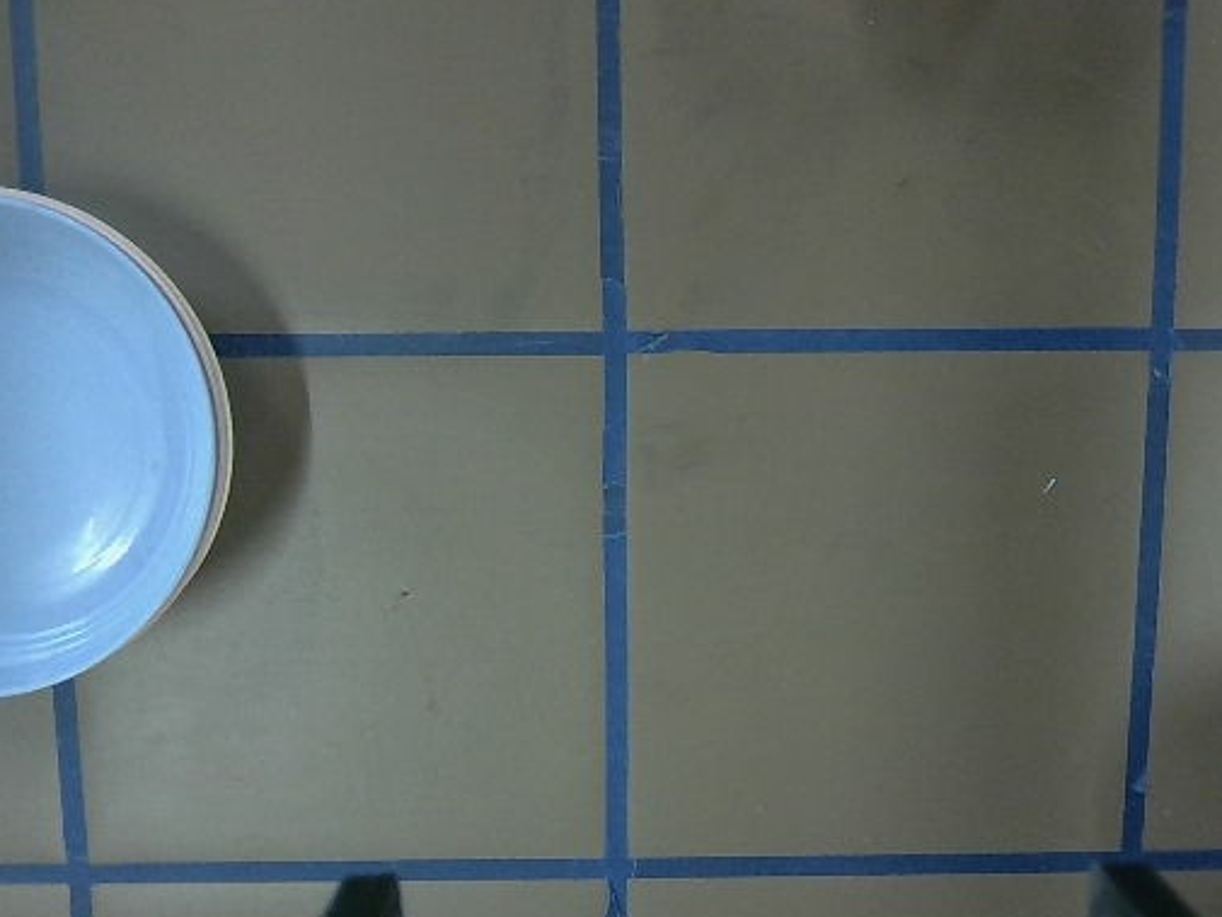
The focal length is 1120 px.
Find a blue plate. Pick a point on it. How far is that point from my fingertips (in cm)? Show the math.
Where the fingertips would meet: pixel (741, 901), depth: about 16.0 cm
Blue plate: pixel (52, 393), depth: about 47.9 cm
Ahead = object depth - fingertip depth = 47.9 - 16.0 = 31.9 cm
Right of the fingertips: about -27.4 cm
Down from the fingertips: about -9.8 cm
Total distance = sqrt(ahead^2 + right^2 + down^2) = sqrt(31.9^2 + (-27.4)^2 + (-9.8)^2) = 43.2 cm
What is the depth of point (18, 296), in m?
0.472
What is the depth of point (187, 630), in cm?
49.9
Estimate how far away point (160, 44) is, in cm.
46.6
